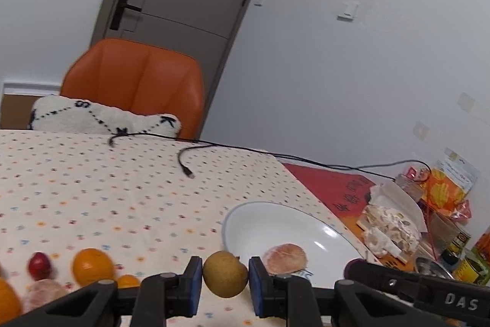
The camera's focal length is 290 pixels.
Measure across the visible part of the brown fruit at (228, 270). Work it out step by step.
Actual span ≈ 2.3 cm
Endpoints: (210, 289), (239, 260)
Span in pixels = √((239 − 210)² + (289 − 260)²) = 41 px
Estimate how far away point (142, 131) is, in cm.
81.3
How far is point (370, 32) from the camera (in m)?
0.92
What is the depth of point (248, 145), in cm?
157.3
